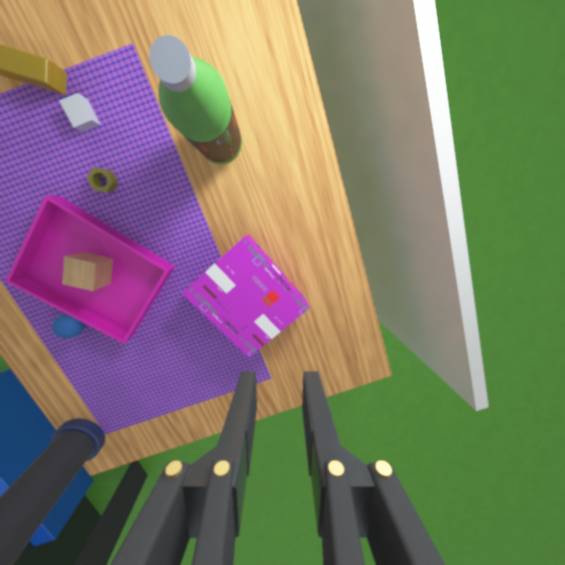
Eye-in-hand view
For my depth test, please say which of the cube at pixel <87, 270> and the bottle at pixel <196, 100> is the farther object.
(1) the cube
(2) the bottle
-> 1
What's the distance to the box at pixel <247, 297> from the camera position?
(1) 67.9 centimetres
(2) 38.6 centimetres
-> 2
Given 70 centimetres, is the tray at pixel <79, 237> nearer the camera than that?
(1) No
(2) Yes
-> 2
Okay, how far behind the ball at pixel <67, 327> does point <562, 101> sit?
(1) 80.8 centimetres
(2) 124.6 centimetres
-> 1
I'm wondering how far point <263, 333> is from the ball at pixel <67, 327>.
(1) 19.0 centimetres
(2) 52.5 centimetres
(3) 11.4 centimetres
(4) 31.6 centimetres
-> 4
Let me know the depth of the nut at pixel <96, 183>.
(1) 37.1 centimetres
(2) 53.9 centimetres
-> 1
